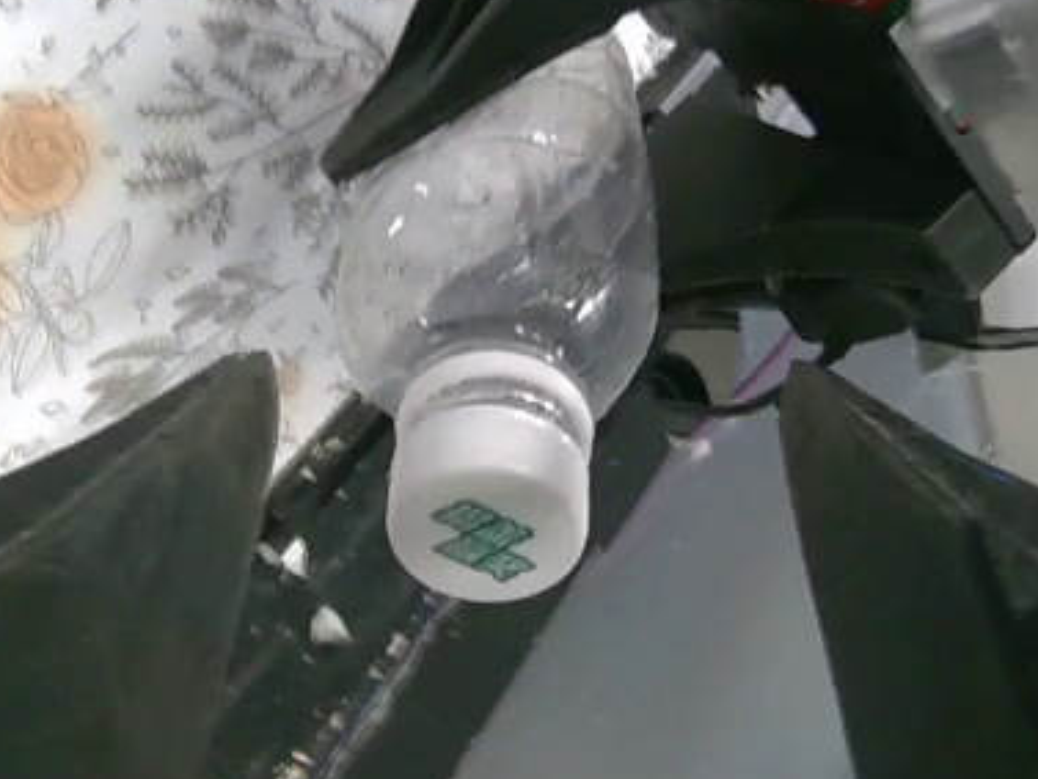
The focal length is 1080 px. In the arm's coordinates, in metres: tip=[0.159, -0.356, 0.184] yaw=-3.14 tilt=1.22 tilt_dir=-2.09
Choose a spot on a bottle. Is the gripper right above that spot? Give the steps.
Bottle: at (494, 298)
Spot straight below the gripper: (439, 381)
Error right in the picture ≈ 0.018 m
Error up in the picture ≈ 0.013 m
Picture right, in the arm's axes = (cos(yaw), sin(yaw)) = (cos(-3.14), sin(-3.14)) = (-1.000, -0.002)
Picture up, in the arm's axes = (-sin(yaw), cos(yaw)) = (0.002, -1.000)
Move = error right × picture right + error up × picture up = 0.018 × (-1.000, -0.002) + 0.013 × (0.002, -1.000) = (-0.018, -0.013) m
Target = tip + move = (0.159, -0.356) + (-0.018, -0.013) = (0.141, -0.369) m
Length of the move = √((-0.018)² + (-0.013)²) = 0.022 m
Lined up (within 0.02 m)? 0.022 ≥ 0.02, so no
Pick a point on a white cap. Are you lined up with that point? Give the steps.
White cap: at (488, 485)
Spot straight below the gripper: (439, 381)
Error right in the picture ≈ -0.001 m
Error up in the picture ≈ -0.014 m
Picture right, in the arm's axes = (cos(yaw), sin(yaw)) = (cos(-3.14), sin(-3.14)) = (-1.000, -0.002)
Picture up, in the arm's axes = (-sin(yaw), cos(yaw)) = (0.002, -1.000)
Move = error right × picture right + error up × picture up = -0.001 × (-1.000, -0.002) + (-0.014) × (0.002, -1.000) = (0.001, 0.014) m
Target = tip + move = (0.159, -0.356) + (0.001, 0.014) = (0.160, -0.342) m
Length of the move = √(0.001² + 0.014²) = 0.014 m
Lined up (within 0.02 m)? 0.014 < 0.02, so yes
